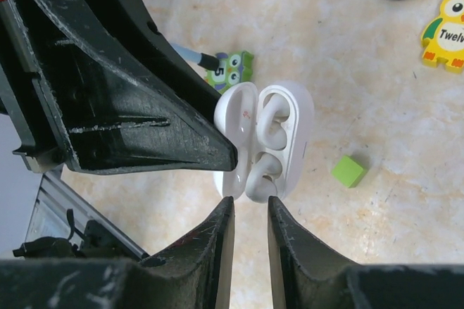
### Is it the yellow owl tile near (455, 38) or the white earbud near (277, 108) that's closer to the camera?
white earbud

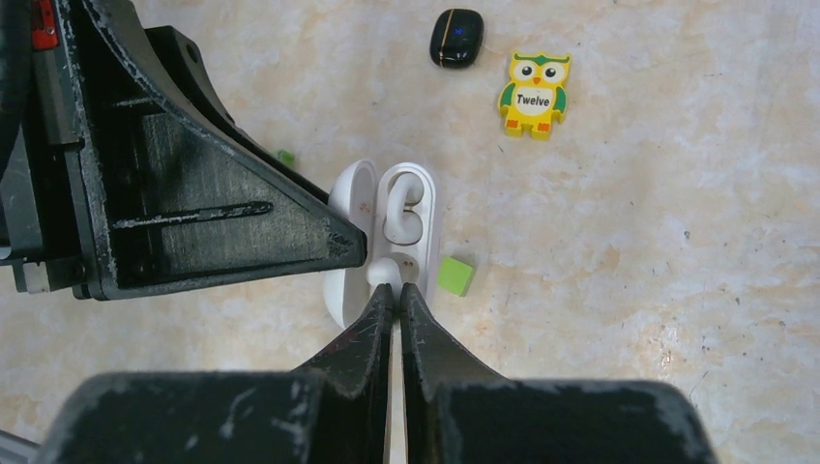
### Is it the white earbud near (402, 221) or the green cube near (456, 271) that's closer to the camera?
white earbud

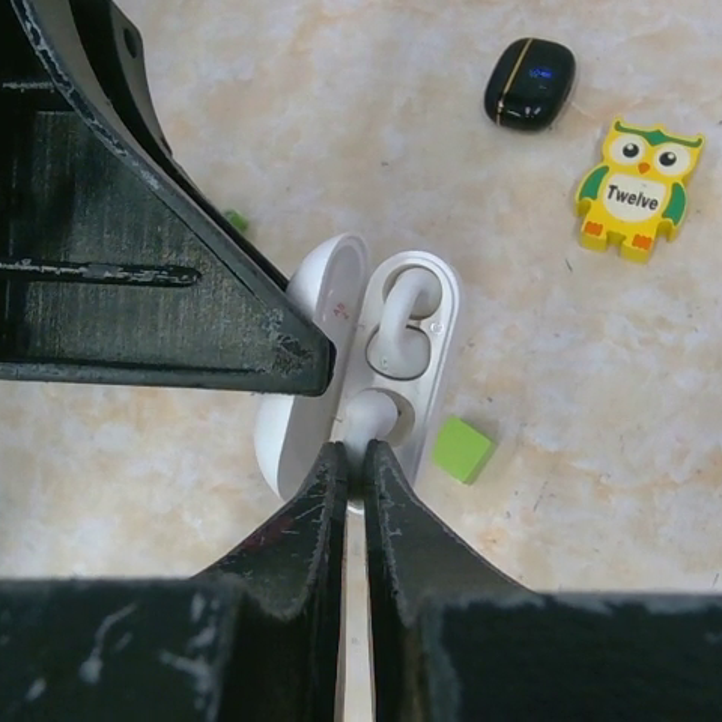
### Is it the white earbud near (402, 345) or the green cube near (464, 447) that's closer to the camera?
white earbud

